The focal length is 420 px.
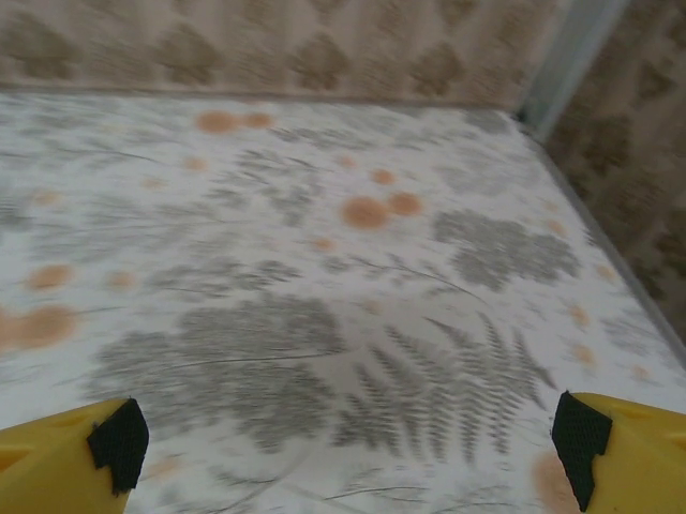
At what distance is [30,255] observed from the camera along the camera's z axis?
28.7 cm

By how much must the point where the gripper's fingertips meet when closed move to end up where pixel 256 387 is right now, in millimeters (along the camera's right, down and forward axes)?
(-55, 43, 160)

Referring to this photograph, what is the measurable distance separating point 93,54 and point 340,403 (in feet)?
1.39

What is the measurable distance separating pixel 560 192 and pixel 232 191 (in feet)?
1.05

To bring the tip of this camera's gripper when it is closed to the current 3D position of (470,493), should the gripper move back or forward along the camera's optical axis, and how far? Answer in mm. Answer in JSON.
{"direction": "forward", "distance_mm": 138}

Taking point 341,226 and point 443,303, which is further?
point 341,226

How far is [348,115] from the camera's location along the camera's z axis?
1.496ft

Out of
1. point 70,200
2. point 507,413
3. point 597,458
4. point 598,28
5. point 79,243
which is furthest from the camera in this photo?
point 598,28

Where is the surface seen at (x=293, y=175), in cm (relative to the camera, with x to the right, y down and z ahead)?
(-4.8, -7.4, 38.0)

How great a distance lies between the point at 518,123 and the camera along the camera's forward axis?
0.53m

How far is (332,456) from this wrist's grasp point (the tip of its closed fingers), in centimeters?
16.1

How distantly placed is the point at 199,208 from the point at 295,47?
0.23 metres

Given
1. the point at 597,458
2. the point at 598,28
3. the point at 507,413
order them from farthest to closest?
the point at 598,28 → the point at 507,413 → the point at 597,458

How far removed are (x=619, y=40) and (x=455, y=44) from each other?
6.56 inches

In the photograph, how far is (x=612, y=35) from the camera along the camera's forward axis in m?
0.44

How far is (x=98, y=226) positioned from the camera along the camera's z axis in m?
0.31

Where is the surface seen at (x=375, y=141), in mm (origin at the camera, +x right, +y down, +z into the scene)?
(30, -118, 431)

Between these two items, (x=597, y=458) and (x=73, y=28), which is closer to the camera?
(x=597, y=458)

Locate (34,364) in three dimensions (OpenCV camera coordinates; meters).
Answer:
(-0.182, 0.063, 0.242)

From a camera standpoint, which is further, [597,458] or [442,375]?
[442,375]

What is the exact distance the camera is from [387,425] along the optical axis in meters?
0.25

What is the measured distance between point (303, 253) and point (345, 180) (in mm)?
97

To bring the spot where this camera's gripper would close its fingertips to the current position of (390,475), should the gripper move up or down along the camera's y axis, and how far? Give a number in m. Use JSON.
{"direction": "down", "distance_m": 0.087}

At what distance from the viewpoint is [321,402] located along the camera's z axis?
0.25m

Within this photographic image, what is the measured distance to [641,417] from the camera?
7.6cm

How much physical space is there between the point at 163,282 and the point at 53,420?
0.731ft

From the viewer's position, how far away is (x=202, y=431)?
0.23m
